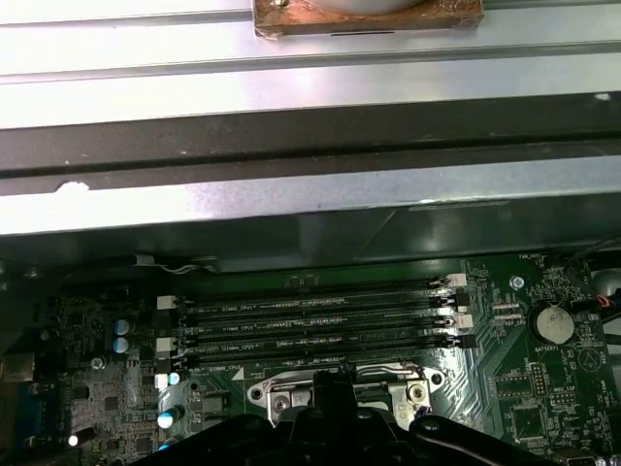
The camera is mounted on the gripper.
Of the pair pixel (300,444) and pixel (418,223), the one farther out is pixel (418,223).
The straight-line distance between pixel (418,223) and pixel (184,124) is 92 mm.
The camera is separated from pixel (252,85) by 255 mm.
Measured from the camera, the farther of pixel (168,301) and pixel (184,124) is pixel (168,301).
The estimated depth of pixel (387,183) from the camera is 67 mm.
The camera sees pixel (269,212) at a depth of 65 mm.
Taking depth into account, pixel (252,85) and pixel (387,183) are 216 mm apart.
